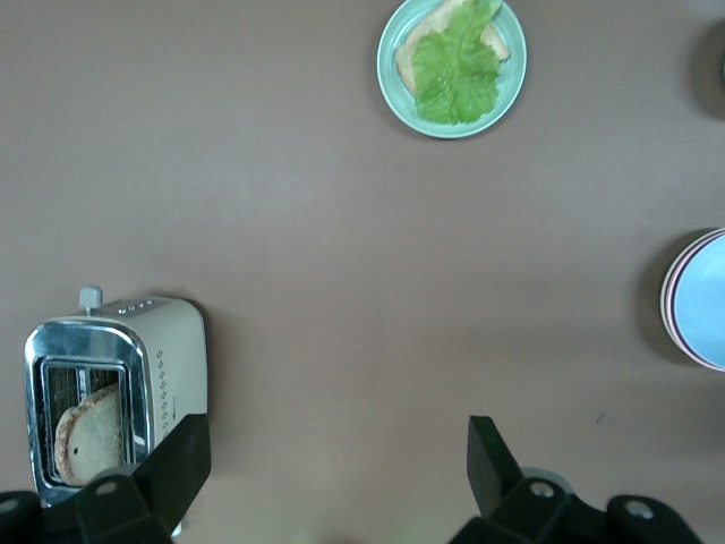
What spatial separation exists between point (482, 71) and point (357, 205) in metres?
0.244

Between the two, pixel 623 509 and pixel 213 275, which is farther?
pixel 213 275

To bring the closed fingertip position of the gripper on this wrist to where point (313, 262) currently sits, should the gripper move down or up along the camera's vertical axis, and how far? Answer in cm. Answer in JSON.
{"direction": "up", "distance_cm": 8.4}

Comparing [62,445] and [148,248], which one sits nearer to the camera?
[62,445]

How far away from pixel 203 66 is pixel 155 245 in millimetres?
271

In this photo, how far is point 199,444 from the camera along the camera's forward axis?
0.479ft

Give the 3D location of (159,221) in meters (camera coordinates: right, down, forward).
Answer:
(-0.312, -0.083, 0.659)

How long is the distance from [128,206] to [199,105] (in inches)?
7.33

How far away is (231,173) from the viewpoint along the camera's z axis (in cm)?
64.4

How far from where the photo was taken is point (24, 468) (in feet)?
2.373

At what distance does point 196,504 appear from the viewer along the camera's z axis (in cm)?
71.6

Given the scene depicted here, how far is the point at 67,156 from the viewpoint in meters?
0.655

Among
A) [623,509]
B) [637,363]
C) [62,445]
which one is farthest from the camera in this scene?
[637,363]

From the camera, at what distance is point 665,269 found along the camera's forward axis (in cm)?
62.5

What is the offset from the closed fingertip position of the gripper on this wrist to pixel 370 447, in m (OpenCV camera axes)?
(0.018, 0.204, 0.521)

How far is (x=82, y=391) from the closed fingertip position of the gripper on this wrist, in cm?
48.9

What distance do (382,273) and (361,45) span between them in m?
0.322

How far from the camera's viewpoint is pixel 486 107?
0.596 meters

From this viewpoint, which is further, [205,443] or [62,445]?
[62,445]

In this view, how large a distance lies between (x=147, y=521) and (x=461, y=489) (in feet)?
2.251

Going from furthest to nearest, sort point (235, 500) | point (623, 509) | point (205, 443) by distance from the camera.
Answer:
1. point (235, 500)
2. point (205, 443)
3. point (623, 509)

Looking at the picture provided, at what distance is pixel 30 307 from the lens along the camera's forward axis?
0.688 meters

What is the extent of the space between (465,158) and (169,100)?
1.432 ft

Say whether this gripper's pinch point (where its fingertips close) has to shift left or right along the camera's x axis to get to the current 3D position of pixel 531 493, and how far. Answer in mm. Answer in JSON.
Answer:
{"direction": "right", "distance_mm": 51}

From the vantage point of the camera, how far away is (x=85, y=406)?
0.496m

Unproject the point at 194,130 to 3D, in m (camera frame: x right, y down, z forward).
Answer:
(-0.251, -0.214, 0.639)

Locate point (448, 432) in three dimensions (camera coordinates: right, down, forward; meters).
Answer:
(0.126, 0.239, 0.674)
